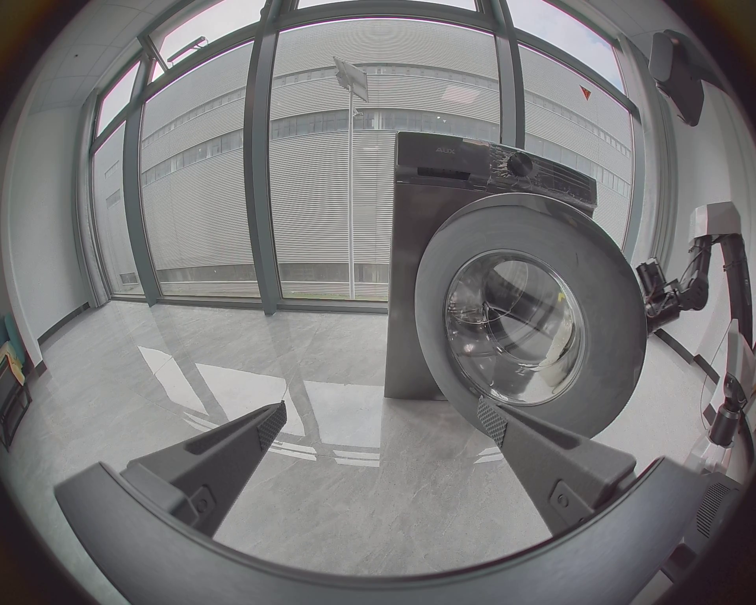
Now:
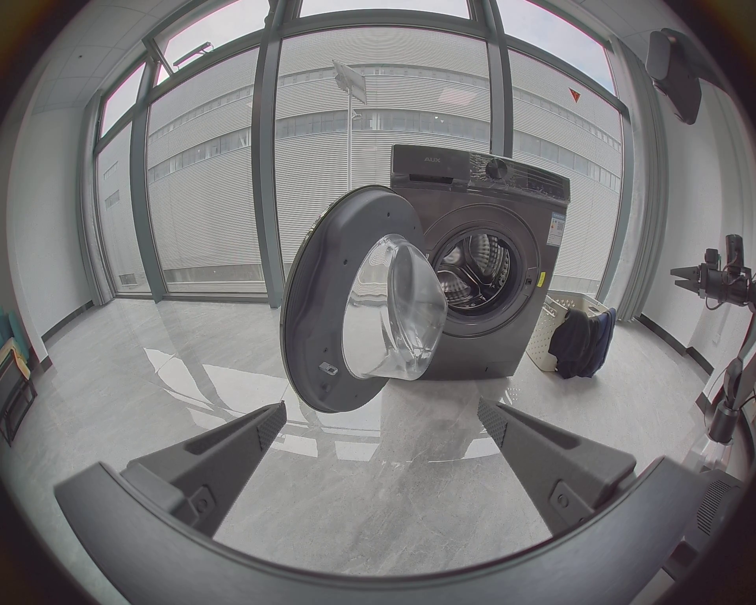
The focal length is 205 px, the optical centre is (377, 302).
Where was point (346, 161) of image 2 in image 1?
[346, 161]
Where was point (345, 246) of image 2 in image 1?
moved
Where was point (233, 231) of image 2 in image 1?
[227, 233]
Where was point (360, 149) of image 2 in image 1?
[361, 148]
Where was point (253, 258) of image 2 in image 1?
[250, 259]
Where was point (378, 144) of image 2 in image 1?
[379, 144]
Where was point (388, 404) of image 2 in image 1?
[389, 429]
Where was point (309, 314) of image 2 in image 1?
moved
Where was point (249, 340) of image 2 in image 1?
[241, 350]
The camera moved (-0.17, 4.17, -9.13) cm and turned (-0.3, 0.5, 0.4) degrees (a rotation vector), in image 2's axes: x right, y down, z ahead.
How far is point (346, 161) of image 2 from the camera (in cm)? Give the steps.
Same point in image 1: (346, 161)
Lens distortion: too large to triangulate
Depth ≈ 108.5 cm
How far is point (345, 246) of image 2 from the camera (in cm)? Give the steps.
Same point in image 1: it moved, so can't triangulate
Depth ≈ 25.3 cm
